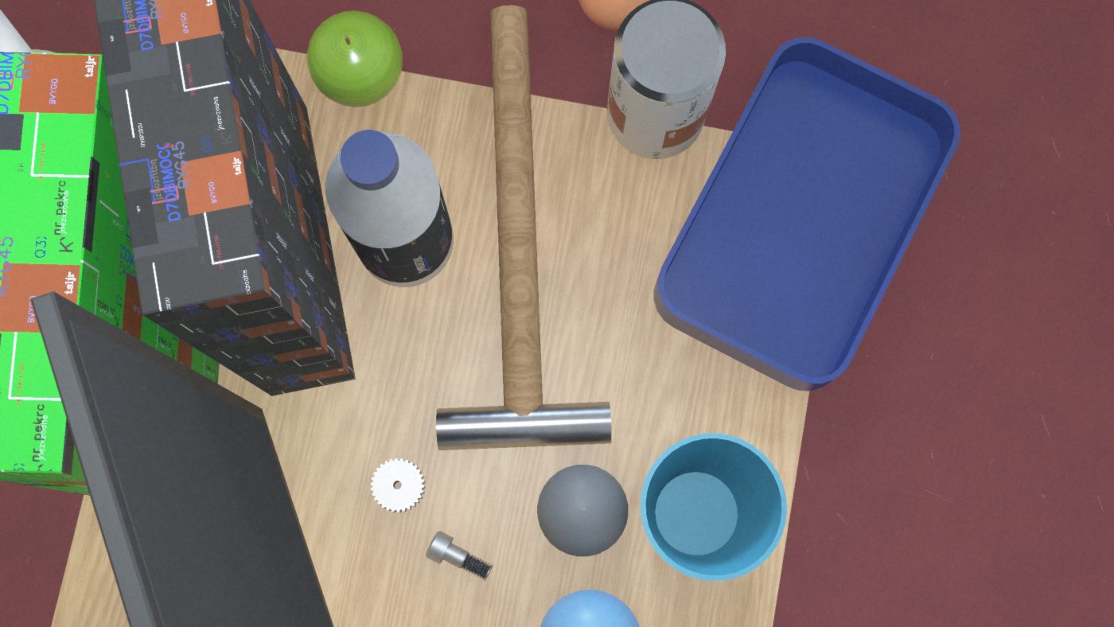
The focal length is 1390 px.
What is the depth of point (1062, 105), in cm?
94.4
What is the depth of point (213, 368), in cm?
89.3
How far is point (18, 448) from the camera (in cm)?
62.8
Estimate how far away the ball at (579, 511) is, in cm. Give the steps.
True span ≈ 5.5 cm
Edges: (542, 530), (623, 490)
Apparent span = √((623 - 542)² + (530 - 490)²) = 90 px
Depth = focal length · true span / apparent span = 1390 · 5.5 / 90 = 84.9 cm
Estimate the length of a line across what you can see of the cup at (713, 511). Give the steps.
True span ≈ 8.3 cm
Edges: (713, 434), (713, 580)
Apparent span = 580 - 434 = 146 px
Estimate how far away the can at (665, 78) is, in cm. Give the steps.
True span ≈ 6.3 cm
Edges: (611, 72), (716, 85)
Apparent span = √((716 - 611)² + (85 - 72)²) = 106 px
Depth = focal length · true span / apparent span = 1390 · 6.3 / 106 = 82.6 cm
